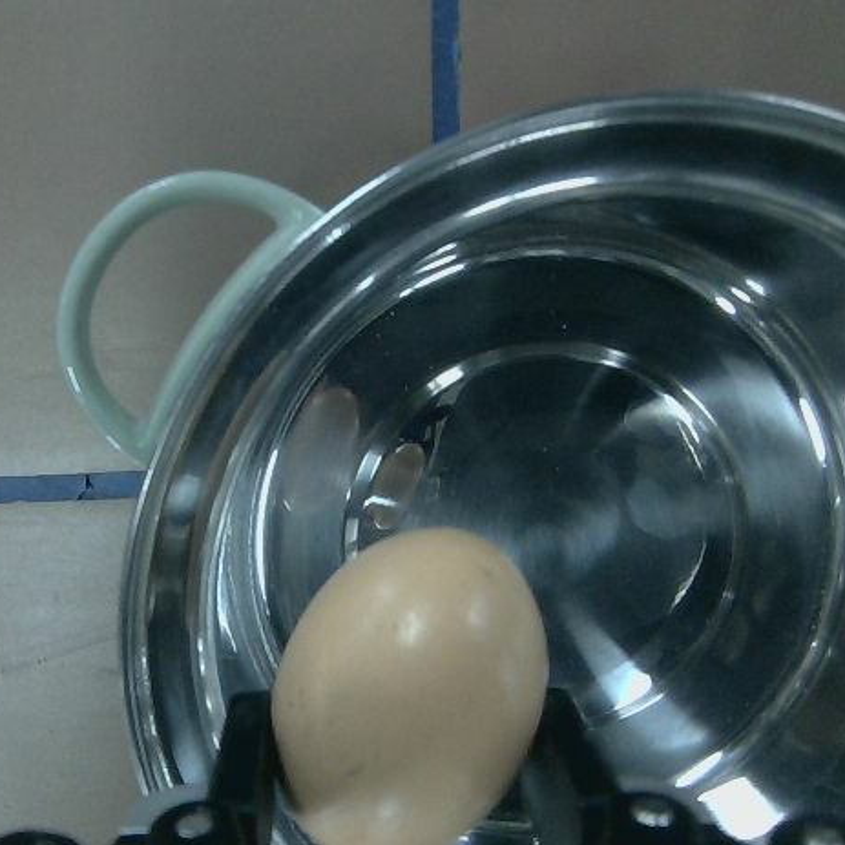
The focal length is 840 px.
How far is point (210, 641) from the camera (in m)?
0.197
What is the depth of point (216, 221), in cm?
29.7
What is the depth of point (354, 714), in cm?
14.1
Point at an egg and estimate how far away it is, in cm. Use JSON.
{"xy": [411, 676], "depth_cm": 14.1}
